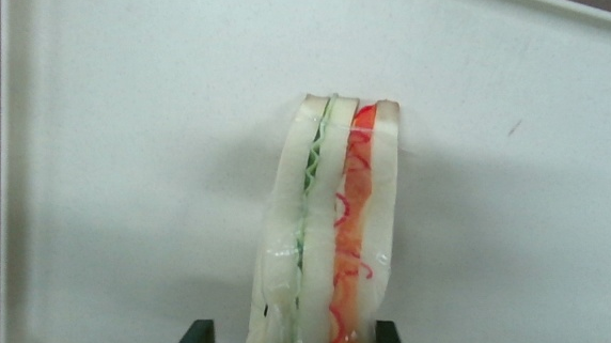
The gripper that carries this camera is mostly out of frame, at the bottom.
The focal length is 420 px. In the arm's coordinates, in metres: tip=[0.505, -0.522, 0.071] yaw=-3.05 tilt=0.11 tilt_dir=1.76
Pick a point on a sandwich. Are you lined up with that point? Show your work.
Sandwich: at (324, 284)
Spot straight below the gripper: (296, 337)
Error right in the image ≈ 0.010 m
Error up in the image ≈ 0.026 m
Image right, in the arm's axes = (cos(yaw), sin(yaw)) = (cos(-3.05), sin(-3.05)) = (-0.996, -0.091)
Image up, in the arm's axes = (-sin(yaw), cos(yaw)) = (0.091, -0.996)
Move = error right × image right + error up × image up = 0.010 × (-0.996, -0.091) + 0.026 × (0.091, -0.996) = (-0.008, -0.027) m
New position = tip + move = (0.505, -0.522) + (-0.008, -0.027) = (0.497, -0.549) m
Distance to move = √((-0.008)² + (-0.027)²) = 0.028 m
Lined up (within 0.02 m)? 0.028 ≥ 0.02, so no
